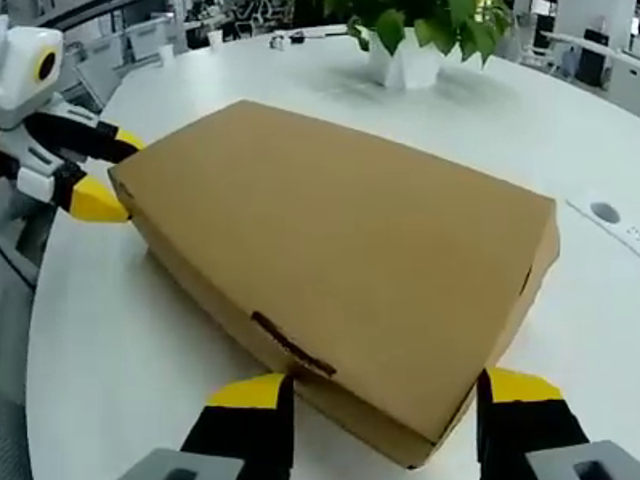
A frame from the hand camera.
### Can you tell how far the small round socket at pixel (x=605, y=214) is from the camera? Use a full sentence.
The distance between the lens and the small round socket at pixel (x=605, y=214) is 27.4 cm.

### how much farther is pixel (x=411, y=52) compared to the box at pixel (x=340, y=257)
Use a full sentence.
The distance from the camera to pixel (x=411, y=52) exceeds that to the box at pixel (x=340, y=257) by 38.9 cm.

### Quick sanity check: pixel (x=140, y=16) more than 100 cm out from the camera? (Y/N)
Y.

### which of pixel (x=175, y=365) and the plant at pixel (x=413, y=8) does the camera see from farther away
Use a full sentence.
From the camera's viewpoint, the farther of pixel (x=175, y=365) and the plant at pixel (x=413, y=8) is the plant at pixel (x=413, y=8).

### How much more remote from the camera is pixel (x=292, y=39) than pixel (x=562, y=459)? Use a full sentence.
The distance from the camera to pixel (x=292, y=39) exceeds that to pixel (x=562, y=459) by 104.4 cm.

